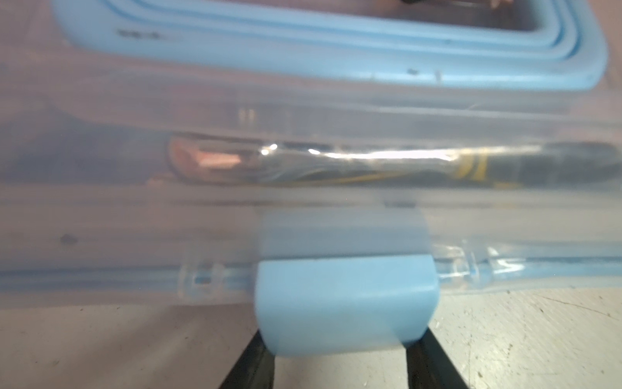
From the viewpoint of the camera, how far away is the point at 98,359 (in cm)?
13.7

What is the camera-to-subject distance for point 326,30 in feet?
0.184

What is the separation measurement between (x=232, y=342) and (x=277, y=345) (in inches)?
3.12

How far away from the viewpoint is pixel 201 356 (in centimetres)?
13.8

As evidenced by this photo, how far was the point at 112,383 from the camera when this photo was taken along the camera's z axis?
0.134 m

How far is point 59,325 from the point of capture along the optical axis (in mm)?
143

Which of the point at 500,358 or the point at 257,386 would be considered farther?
the point at 500,358

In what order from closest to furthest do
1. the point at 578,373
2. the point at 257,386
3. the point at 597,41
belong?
1. the point at 597,41
2. the point at 257,386
3. the point at 578,373

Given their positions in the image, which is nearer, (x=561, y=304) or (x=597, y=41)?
(x=597, y=41)

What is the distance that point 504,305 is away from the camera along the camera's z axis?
0.481 ft

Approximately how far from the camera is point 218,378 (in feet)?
0.440

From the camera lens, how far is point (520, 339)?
14.0 cm

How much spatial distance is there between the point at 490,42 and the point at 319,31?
0.126 feet

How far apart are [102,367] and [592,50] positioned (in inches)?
8.29

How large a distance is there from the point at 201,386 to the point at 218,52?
140 millimetres

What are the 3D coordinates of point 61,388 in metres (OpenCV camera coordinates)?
(-0.112, 0.082, 0.133)

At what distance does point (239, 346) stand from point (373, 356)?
0.070 metres

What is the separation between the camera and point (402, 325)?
69 millimetres

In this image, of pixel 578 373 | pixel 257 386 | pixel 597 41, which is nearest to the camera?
pixel 597 41

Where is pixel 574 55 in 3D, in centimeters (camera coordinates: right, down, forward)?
(6.0, -2.9, 5.3)

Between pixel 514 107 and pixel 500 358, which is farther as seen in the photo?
pixel 500 358

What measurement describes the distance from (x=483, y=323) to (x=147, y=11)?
0.190 metres

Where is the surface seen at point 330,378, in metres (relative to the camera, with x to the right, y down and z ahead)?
(0.011, 0.087, 0.134)
